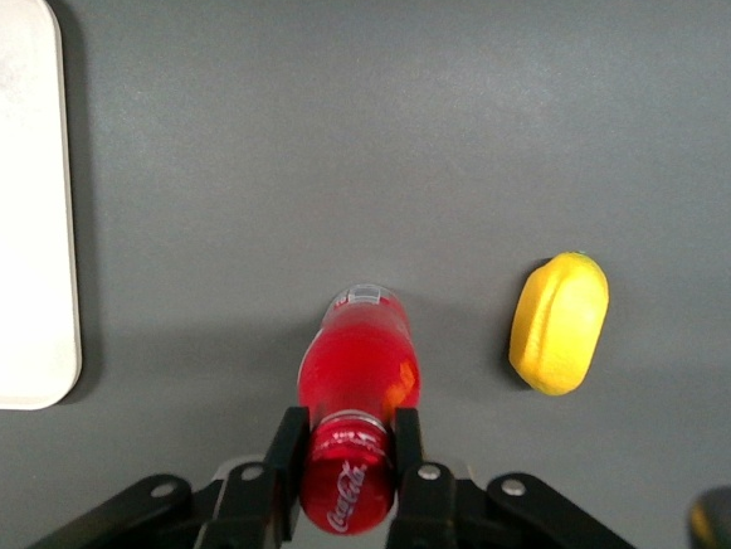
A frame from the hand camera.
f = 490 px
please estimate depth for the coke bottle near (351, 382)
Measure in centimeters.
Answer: 16.8
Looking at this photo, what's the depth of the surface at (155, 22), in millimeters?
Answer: 291
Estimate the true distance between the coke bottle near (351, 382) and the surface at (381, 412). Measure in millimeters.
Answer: 17
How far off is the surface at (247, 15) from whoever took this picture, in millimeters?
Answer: 289
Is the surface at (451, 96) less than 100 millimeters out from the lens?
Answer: no
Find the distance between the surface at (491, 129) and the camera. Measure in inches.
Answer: 11.4
